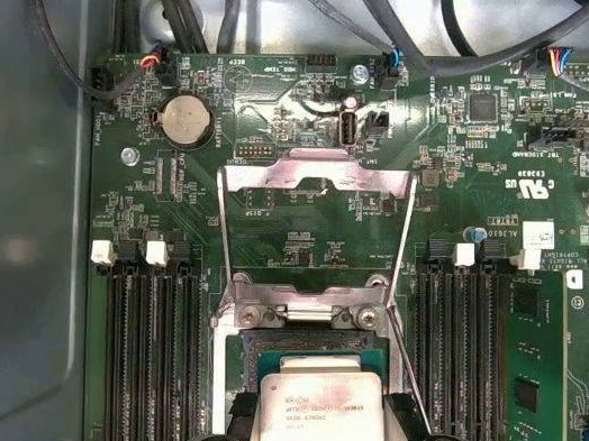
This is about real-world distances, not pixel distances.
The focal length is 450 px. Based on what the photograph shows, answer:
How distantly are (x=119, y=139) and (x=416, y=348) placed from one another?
5.83 inches

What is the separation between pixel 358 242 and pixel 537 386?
8.3cm

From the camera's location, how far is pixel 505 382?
17.0cm

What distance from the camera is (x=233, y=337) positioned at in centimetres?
17.6

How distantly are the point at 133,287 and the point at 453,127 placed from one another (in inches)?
5.76

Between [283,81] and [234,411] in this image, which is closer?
[234,411]

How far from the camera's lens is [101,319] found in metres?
0.178

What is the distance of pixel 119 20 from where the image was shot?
0.671ft

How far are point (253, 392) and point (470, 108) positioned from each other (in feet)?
0.471

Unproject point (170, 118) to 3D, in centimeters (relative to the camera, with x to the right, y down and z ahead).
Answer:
(-5.0, -4.1, 18.1)

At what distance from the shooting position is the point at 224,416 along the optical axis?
17.4 cm

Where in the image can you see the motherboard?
(479,166)

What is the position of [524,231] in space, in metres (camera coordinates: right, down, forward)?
(0.094, 0.005, 0.181)

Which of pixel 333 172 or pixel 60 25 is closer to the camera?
pixel 333 172

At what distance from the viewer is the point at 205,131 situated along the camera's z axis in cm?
18.1

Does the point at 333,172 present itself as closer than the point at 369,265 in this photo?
Yes

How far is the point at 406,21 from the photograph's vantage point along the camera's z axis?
0.204 metres

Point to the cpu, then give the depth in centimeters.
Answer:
[320, 437], 15.1 centimeters

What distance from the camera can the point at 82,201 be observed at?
7.10 inches
